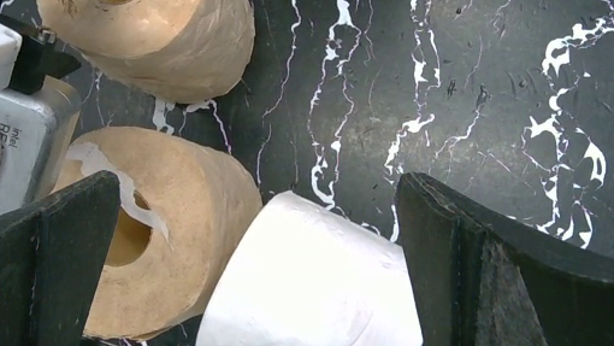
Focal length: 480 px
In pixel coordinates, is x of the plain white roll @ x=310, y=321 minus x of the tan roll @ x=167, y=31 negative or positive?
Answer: Positive.
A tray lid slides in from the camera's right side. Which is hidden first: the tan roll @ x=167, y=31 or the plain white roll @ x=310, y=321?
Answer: The plain white roll.
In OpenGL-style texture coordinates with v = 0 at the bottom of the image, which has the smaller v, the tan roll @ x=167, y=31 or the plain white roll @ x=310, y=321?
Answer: The plain white roll.
